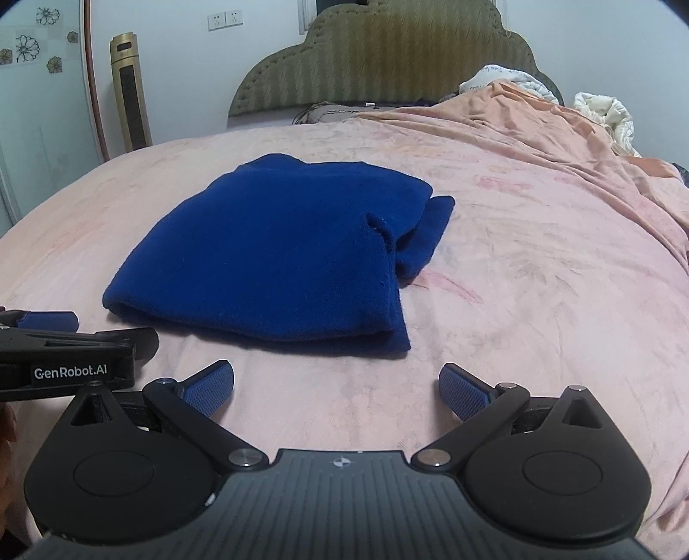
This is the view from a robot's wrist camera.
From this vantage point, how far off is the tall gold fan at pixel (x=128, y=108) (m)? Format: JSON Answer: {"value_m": 1.006}
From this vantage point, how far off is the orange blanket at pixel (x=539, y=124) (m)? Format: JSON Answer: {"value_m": 0.591}
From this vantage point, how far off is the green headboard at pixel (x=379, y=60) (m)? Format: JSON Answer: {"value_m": 1.303}
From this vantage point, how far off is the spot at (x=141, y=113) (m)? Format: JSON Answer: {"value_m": 1.055}
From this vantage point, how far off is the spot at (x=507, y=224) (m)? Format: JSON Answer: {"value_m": 0.279}
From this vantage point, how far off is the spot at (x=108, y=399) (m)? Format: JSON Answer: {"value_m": 0.067}
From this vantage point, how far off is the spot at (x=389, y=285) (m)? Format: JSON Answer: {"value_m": 0.168}
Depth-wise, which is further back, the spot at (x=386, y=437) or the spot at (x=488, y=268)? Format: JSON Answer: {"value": "spot at (x=488, y=268)"}
